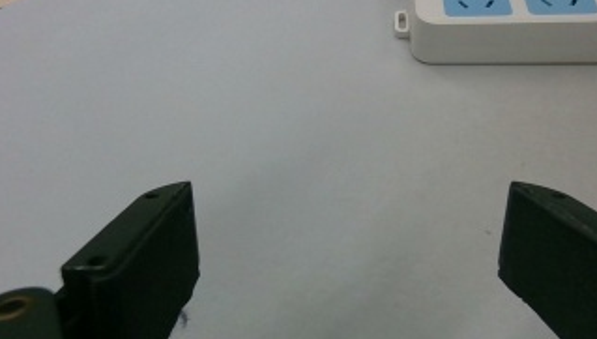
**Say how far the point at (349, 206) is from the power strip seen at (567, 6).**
15.5 centimetres

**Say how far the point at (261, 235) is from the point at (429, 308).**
7.7 centimetres

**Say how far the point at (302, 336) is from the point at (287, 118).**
11.4 centimetres

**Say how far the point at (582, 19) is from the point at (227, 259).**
20.8 centimetres

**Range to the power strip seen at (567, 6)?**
20.3 centimetres

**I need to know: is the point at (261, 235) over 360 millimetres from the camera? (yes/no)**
no

